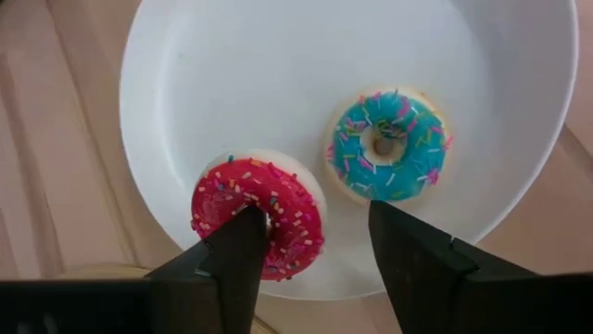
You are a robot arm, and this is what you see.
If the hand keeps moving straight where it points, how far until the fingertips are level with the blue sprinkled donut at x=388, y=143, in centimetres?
1.9

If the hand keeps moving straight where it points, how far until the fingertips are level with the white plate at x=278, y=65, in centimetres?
6.7

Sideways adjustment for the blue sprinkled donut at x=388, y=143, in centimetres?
right by 2.7

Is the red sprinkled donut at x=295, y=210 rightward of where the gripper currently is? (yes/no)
no

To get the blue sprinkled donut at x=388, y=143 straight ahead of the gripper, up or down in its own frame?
up

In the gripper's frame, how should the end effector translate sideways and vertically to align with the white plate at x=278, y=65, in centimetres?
left by 1.9; up by 4.9

